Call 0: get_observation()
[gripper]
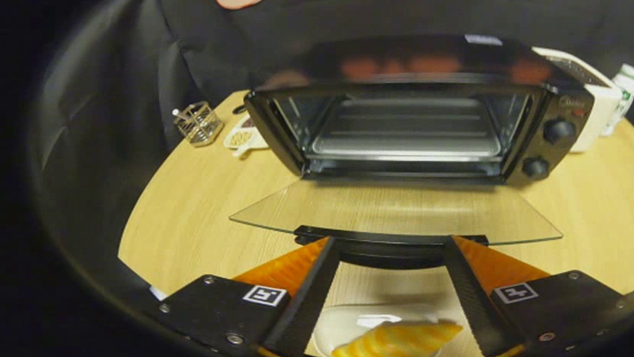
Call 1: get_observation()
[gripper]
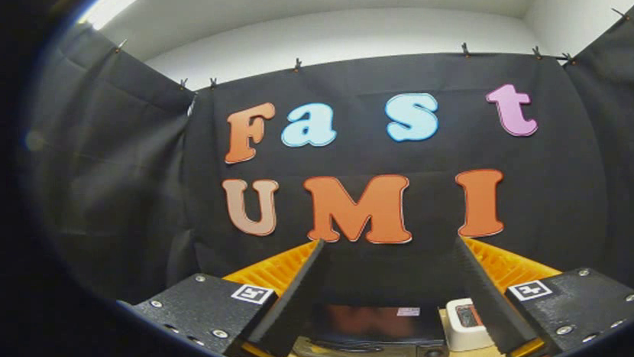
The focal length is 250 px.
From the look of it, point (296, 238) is 76.4 cm from the camera.
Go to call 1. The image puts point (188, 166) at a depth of 99.3 cm.
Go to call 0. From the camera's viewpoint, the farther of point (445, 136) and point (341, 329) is point (445, 136).
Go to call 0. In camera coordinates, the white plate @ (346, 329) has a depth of 23.3 cm.
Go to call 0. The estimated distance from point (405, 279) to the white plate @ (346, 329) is 9.8 cm.
